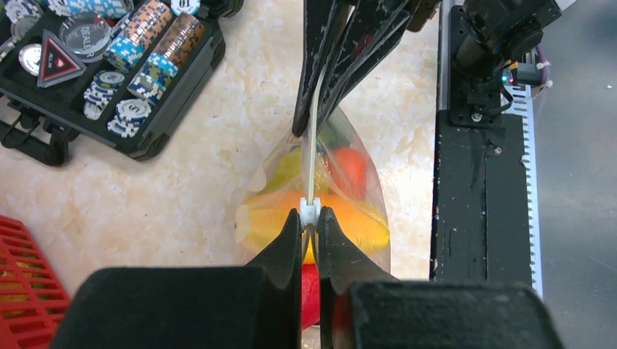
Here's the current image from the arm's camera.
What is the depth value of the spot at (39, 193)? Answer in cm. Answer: 40 centimetres
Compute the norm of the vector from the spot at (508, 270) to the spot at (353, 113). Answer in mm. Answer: 275 millimetres
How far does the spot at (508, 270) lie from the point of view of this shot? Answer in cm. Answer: 37 centimetres
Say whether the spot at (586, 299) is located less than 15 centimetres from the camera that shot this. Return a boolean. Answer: False
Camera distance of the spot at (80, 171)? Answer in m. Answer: 0.41 metres
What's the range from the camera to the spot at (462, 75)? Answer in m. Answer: 0.44 metres
